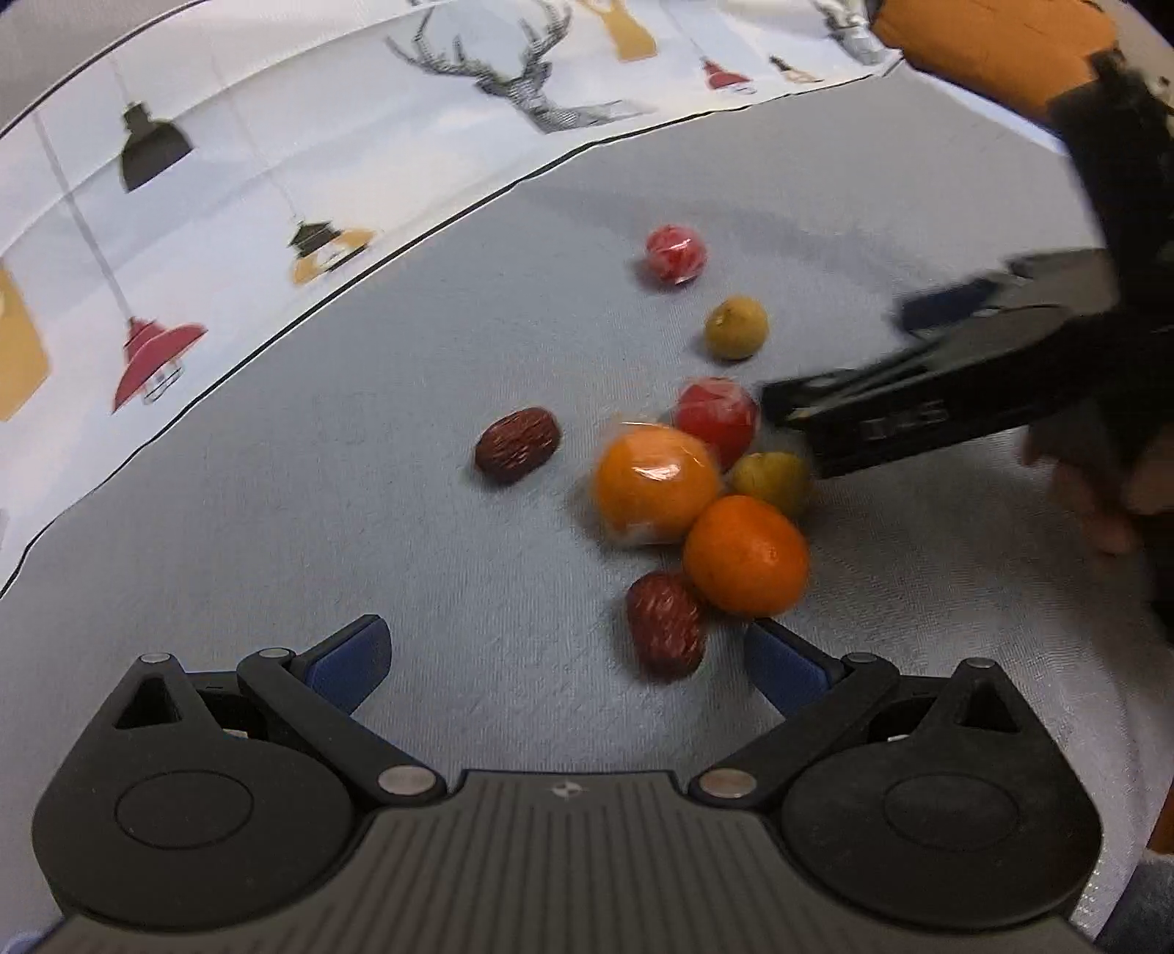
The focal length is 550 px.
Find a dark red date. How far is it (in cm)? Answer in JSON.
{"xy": [666, 624], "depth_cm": 14.1}
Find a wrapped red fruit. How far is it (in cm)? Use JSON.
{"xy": [676, 253], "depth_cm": 23.7}
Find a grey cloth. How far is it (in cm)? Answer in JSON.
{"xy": [439, 557], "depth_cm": 17.1}
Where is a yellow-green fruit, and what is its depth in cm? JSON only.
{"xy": [771, 481], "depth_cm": 16.1}
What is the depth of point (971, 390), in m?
0.11
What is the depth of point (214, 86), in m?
0.24
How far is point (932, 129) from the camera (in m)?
0.39
